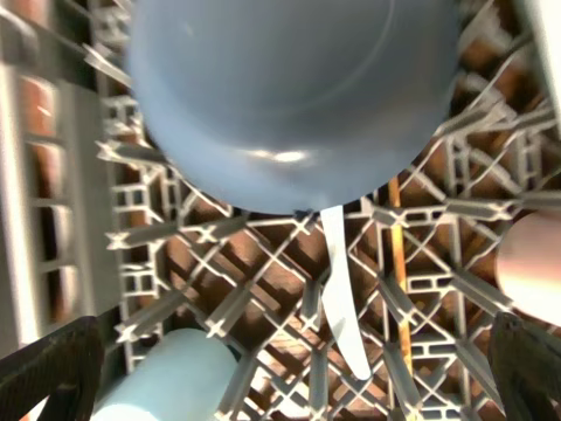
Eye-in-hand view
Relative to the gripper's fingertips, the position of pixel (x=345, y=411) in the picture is lower.
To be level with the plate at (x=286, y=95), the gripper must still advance 5 inches.
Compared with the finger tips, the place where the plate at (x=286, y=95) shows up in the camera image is higher.
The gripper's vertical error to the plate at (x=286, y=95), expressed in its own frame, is 2 inches up.
